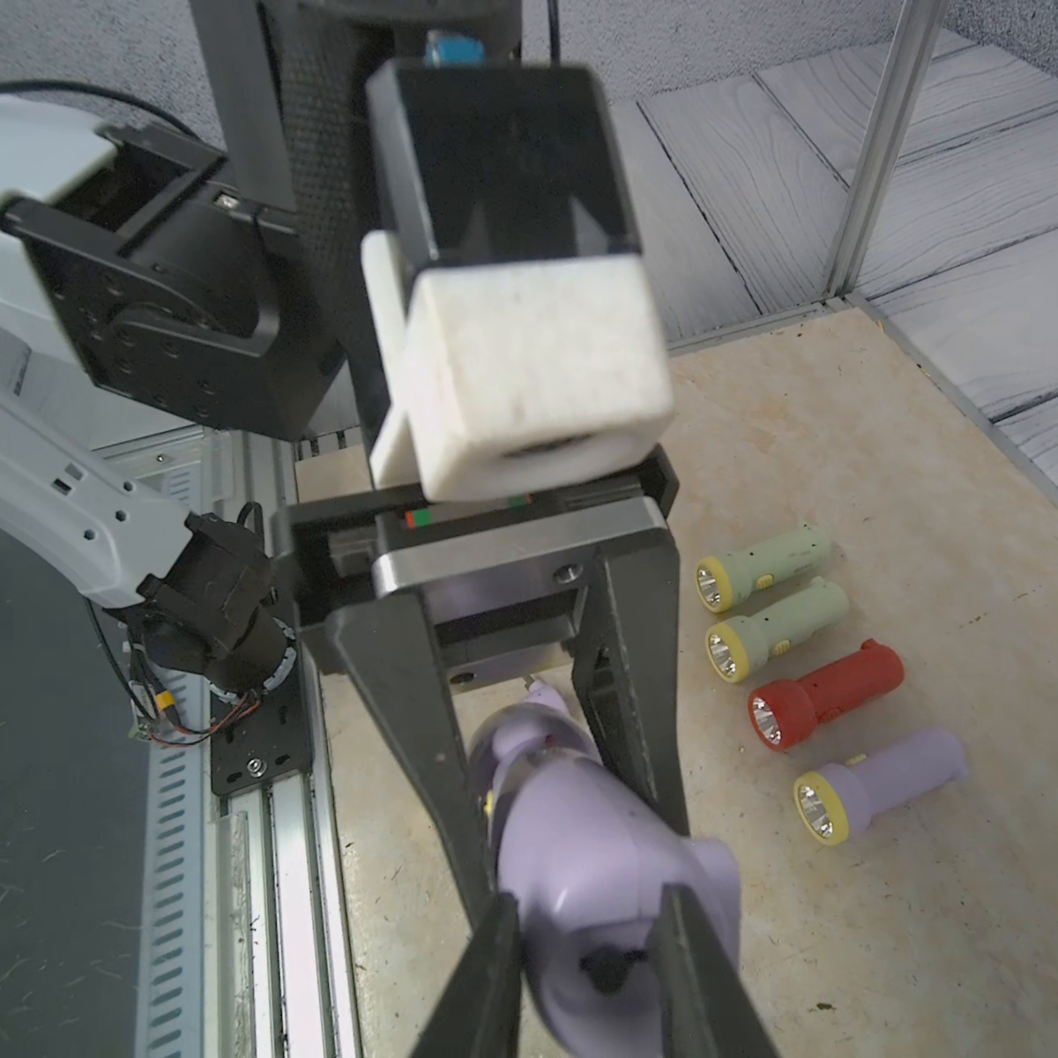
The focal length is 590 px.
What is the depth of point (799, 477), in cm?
59.6
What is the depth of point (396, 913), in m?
0.400
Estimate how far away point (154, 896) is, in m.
0.406
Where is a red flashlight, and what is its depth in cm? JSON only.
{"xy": [802, 703], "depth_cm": 43.5}
